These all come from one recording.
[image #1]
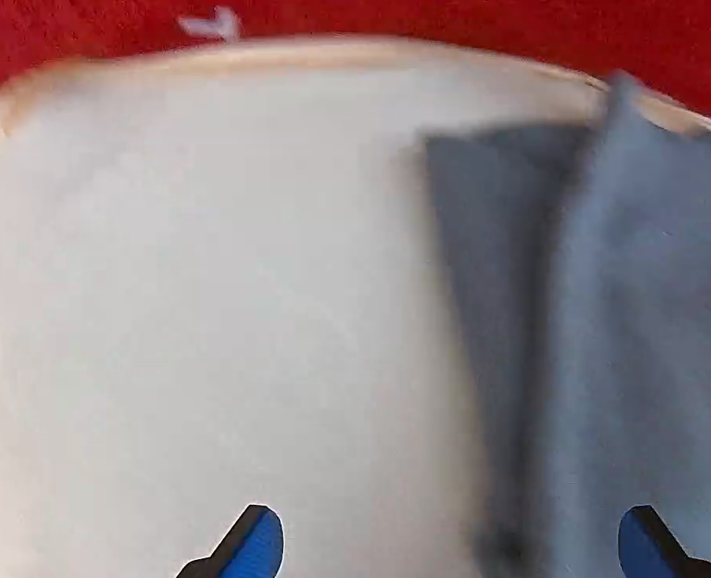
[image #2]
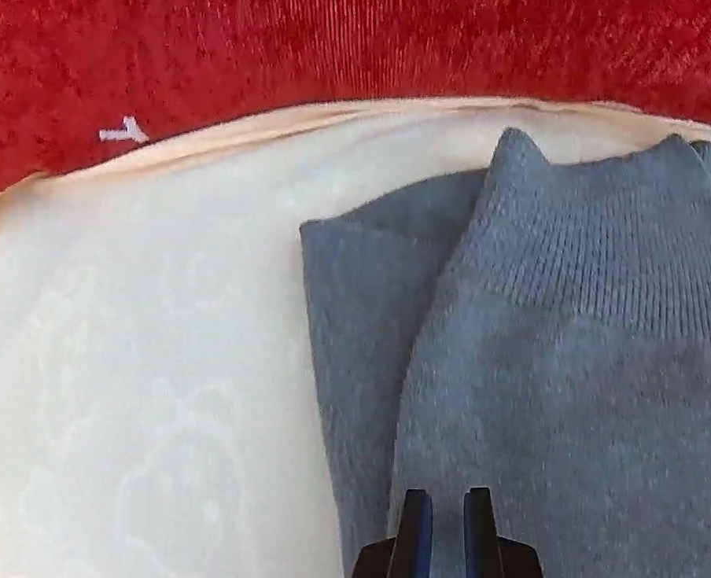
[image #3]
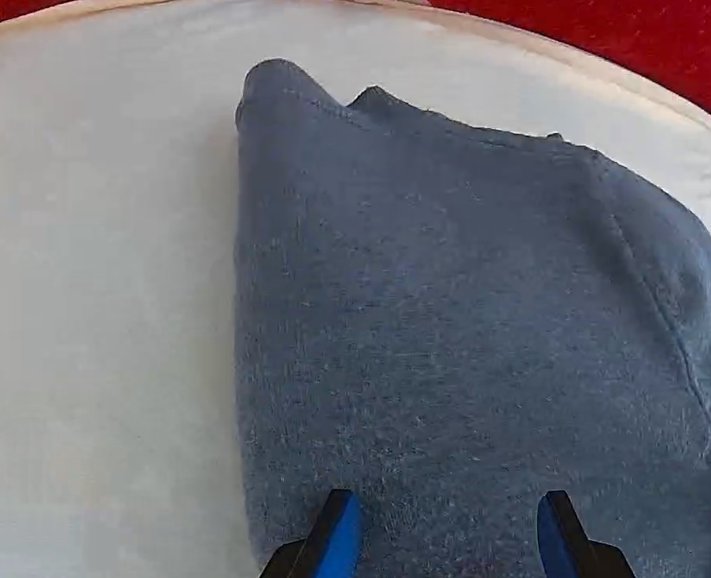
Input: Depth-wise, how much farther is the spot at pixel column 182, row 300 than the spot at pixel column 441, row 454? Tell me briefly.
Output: The spot at pixel column 182, row 300 is 6.7 cm farther back.
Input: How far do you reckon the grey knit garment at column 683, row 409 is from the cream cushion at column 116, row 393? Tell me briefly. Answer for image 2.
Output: Roughly 23.6 cm in a straight line.
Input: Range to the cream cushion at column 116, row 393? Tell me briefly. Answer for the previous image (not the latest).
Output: 20.0 cm or so.
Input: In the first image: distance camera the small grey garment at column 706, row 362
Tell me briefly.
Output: It's roughly 14.8 cm from the lens.
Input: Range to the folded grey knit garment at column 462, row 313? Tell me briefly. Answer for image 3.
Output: That's 14.0 cm.
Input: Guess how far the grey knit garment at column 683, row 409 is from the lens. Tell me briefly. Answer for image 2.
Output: The camera is 13.5 cm from the grey knit garment at column 683, row 409.
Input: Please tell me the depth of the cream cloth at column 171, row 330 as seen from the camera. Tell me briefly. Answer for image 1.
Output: I'd estimate 16.6 cm.
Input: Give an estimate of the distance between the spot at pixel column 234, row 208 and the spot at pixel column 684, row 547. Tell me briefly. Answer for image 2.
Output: That's roughly 24.0 cm.
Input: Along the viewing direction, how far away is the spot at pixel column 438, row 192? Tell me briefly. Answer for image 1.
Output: The spot at pixel column 438, row 192 sits about 18.6 cm away.
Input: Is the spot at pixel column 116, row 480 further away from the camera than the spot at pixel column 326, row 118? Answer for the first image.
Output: no
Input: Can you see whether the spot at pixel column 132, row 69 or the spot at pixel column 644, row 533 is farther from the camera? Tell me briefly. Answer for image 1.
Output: The farther one is the spot at pixel column 132, row 69.
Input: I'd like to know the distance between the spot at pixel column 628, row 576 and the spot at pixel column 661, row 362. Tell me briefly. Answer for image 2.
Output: Looks like 7.8 cm.
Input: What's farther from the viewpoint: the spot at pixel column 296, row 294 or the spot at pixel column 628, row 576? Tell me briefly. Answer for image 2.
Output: The spot at pixel column 296, row 294 sits farther back.
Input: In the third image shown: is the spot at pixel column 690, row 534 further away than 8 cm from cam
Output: yes
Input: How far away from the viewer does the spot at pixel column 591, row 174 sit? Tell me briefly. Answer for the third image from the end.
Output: Maybe 17.5 cm.
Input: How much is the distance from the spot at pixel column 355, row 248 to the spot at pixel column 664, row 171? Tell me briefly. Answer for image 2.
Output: Around 14.8 cm, point to point.
